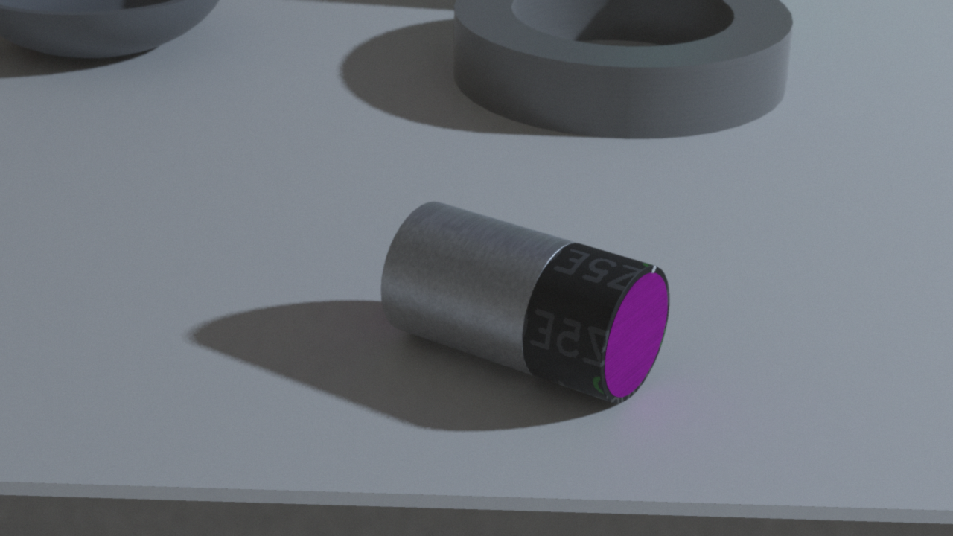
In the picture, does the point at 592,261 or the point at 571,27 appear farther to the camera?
the point at 571,27

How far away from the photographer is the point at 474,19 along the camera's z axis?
0.56m

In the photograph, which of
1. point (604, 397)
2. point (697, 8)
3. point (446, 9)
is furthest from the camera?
point (446, 9)

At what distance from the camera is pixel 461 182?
50.1 centimetres

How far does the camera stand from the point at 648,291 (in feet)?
1.26

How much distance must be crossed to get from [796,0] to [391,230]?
0.27m

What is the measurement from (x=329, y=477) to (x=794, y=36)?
332 millimetres

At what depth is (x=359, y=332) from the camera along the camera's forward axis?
1.369ft

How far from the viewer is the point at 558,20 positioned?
1.998ft

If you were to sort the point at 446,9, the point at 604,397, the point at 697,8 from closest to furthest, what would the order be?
the point at 604,397
the point at 697,8
the point at 446,9

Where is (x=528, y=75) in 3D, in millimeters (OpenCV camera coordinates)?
(16, -61, 535)

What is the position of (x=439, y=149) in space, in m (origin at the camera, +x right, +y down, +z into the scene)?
(-0.011, -0.037, 0.523)

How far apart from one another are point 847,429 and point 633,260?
6.2 centimetres

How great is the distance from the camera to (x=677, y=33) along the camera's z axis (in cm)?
60.9

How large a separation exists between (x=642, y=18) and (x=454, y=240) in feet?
0.80

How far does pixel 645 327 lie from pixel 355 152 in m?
0.16

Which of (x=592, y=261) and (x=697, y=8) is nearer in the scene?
(x=592, y=261)

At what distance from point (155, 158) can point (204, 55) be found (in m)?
0.09

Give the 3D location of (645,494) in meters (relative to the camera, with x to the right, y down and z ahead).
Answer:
(0.036, 0.048, 0.356)

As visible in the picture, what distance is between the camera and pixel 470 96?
0.56 m

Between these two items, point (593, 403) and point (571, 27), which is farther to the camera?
point (571, 27)

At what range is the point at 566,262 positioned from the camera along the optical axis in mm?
382

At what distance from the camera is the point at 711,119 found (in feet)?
1.76
